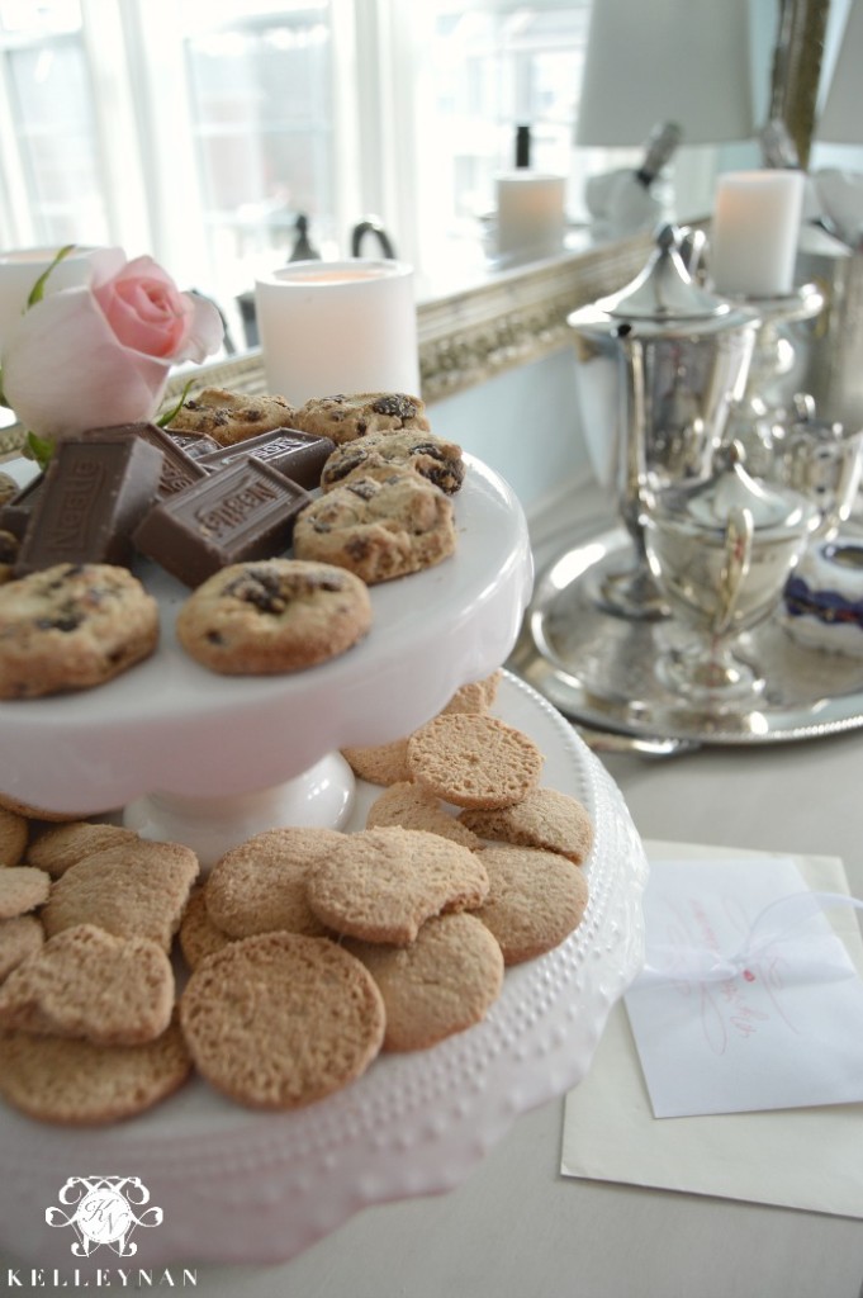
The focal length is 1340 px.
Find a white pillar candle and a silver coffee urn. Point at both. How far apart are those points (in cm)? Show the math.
White pillar candle: at (337, 328), depth ≈ 60.4 cm
Silver coffee urn: at (657, 396), depth ≈ 76.0 cm
Difference in the image plane ≈ 17.0 cm
Depth difference = 76.0 - 60.4 = 15.6 cm
Distance = √(difference in the image plane² + depth difference²) = √(17.0² + 15.6²) = 23.1 cm
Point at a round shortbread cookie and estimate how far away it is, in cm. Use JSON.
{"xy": [280, 1019], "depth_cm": 42.4}
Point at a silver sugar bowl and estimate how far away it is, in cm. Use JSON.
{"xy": [721, 569], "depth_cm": 69.0}
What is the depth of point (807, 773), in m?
0.678
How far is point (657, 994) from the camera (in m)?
0.559
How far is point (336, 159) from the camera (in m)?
0.868
